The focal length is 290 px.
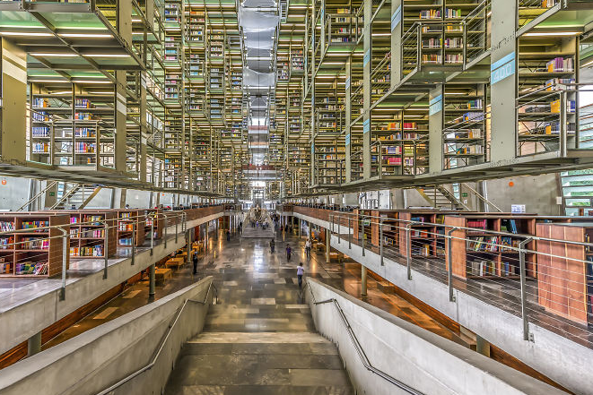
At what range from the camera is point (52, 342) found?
485 centimetres

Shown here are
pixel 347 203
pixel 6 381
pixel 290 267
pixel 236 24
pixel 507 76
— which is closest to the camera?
pixel 6 381

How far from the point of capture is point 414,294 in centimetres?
463

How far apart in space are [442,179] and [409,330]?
5945 mm

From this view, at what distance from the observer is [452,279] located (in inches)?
153

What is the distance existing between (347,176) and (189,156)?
25.4 feet

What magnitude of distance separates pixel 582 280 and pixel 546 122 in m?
4.35

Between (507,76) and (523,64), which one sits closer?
(507,76)

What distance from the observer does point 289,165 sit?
2033 cm

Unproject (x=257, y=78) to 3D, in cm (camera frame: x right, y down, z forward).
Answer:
(-449, -1285, 3199)

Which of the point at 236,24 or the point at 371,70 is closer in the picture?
the point at 371,70

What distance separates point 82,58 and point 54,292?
4862 mm

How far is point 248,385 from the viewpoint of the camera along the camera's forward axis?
11.1 feet

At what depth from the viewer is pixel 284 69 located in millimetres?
16467

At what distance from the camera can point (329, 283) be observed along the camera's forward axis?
9.98m

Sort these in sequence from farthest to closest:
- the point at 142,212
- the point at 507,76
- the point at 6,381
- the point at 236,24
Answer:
the point at 236,24 > the point at 142,212 > the point at 507,76 > the point at 6,381

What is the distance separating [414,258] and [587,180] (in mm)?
8175

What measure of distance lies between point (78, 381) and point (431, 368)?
8.81 ft

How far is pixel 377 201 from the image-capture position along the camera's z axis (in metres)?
14.8

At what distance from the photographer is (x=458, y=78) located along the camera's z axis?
263 inches

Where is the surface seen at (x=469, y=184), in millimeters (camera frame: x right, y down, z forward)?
(6474, -430, 12201)

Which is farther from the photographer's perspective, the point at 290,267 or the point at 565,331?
the point at 290,267

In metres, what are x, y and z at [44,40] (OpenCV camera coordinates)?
(-4.43, -2.74, 4.70)
